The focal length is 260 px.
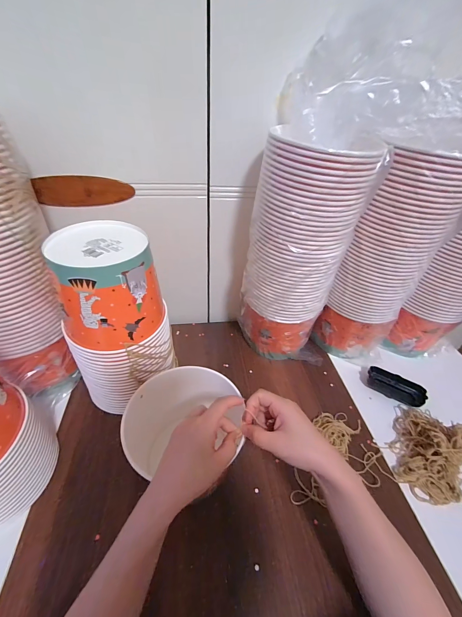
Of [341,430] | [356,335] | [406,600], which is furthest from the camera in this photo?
[356,335]

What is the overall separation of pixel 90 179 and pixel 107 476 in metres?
0.494

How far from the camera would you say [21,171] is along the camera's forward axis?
0.352m

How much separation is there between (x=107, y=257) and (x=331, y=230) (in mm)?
318

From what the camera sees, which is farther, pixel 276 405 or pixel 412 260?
pixel 412 260

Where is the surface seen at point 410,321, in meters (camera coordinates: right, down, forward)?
(0.400, 0.028, 0.589)

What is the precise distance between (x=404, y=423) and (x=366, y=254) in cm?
33.5

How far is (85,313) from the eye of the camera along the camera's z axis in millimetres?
349

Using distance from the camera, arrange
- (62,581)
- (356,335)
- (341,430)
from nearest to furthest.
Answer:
(62,581), (341,430), (356,335)

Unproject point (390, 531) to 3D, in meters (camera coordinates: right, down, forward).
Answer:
(0.177, 0.248, 0.294)

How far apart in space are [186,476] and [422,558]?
0.392 m

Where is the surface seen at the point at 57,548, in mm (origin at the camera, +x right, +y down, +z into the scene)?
(-232, 320, 353)

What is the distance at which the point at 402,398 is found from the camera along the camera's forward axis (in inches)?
22.09

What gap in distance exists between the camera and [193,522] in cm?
38.8

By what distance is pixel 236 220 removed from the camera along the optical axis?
549 millimetres

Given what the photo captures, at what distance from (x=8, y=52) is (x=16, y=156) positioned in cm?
22.3

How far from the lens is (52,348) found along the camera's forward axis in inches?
17.76

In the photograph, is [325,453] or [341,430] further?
[341,430]

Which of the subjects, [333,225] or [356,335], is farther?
[356,335]

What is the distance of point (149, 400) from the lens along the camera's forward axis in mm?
398

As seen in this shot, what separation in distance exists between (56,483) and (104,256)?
35.5 cm

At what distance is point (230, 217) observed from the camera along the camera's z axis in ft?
1.783

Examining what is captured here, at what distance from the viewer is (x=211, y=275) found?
2.072 ft
